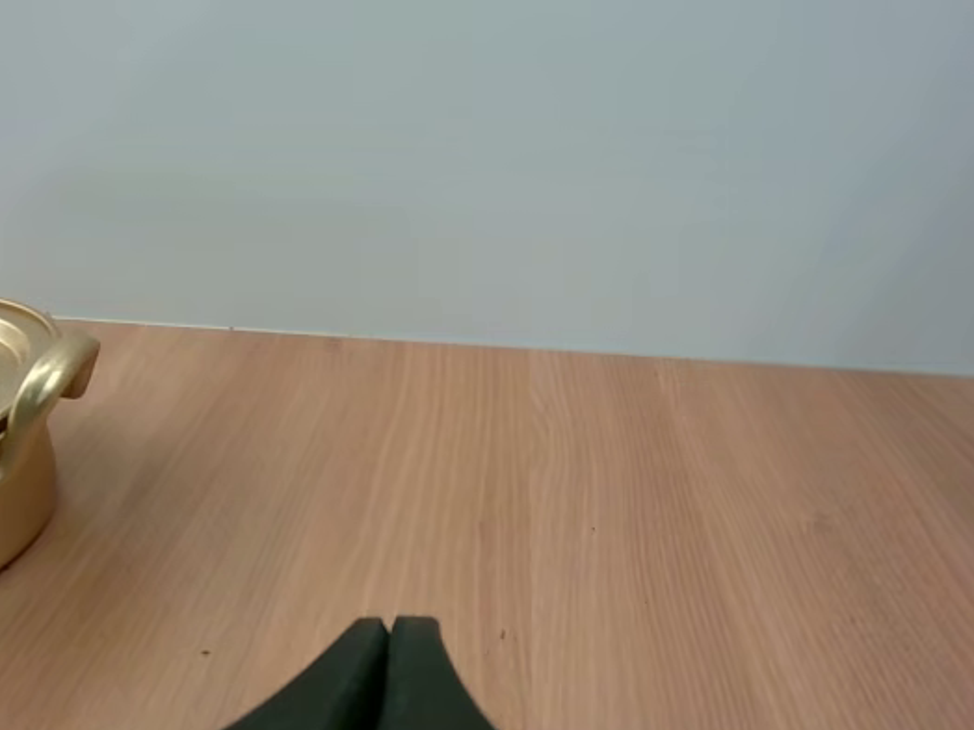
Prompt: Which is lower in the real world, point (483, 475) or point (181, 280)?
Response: point (483, 475)

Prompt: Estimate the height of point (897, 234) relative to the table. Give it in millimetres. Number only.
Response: 90

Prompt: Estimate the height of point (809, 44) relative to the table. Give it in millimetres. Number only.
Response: 187

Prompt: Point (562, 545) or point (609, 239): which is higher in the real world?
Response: point (609, 239)

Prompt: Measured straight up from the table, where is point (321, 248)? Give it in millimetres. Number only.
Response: 60

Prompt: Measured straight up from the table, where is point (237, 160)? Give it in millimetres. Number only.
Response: 111

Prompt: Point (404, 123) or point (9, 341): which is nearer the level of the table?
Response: point (9, 341)

